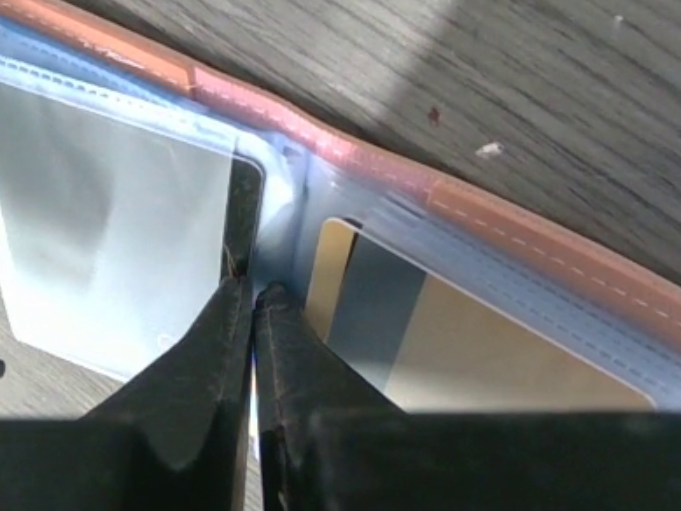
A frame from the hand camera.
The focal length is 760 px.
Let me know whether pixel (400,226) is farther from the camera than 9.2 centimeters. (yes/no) Yes.
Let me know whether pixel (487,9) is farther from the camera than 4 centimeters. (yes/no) Yes.
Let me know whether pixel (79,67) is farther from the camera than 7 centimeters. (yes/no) Yes.
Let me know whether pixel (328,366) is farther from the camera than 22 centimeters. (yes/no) No.
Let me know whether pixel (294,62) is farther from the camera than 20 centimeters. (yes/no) No.
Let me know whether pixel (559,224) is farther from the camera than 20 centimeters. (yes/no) No.
